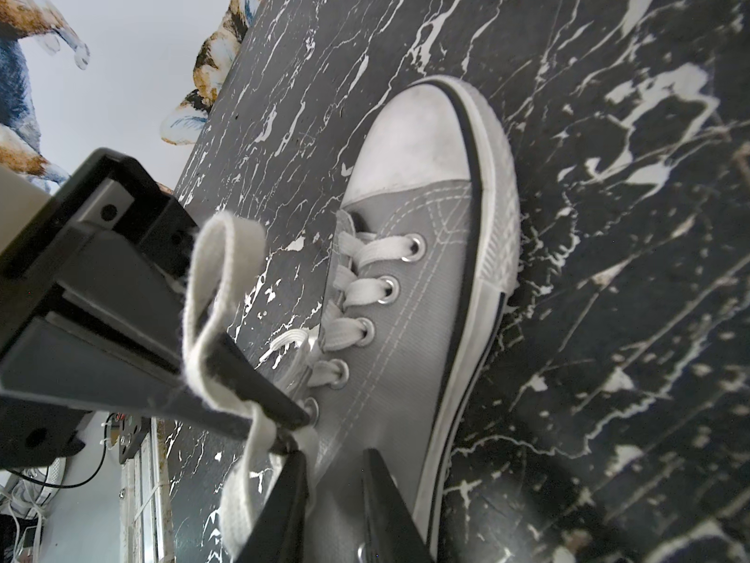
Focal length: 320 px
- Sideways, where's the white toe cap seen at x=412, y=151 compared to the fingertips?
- 2.5 centimeters to the right
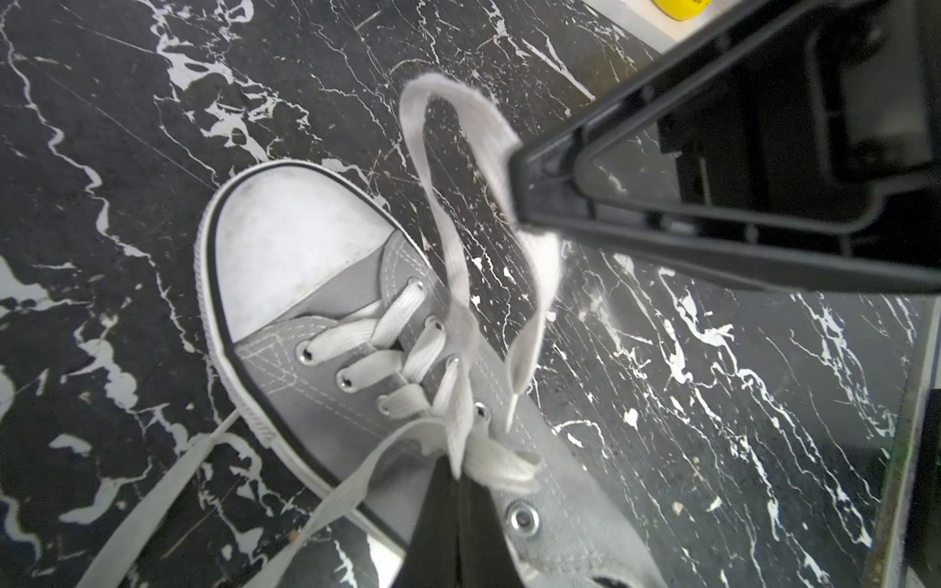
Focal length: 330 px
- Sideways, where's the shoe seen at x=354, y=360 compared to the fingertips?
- 3.6 centimeters to the left
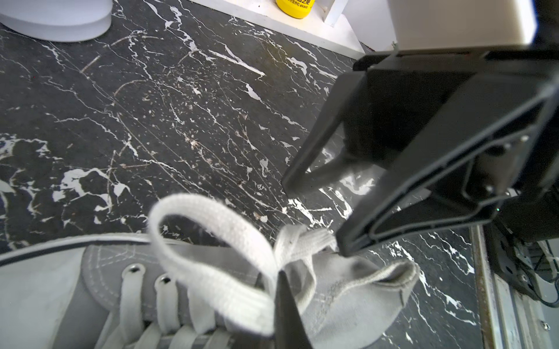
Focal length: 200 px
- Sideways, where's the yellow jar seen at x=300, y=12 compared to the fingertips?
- 4.9 centimeters to the right
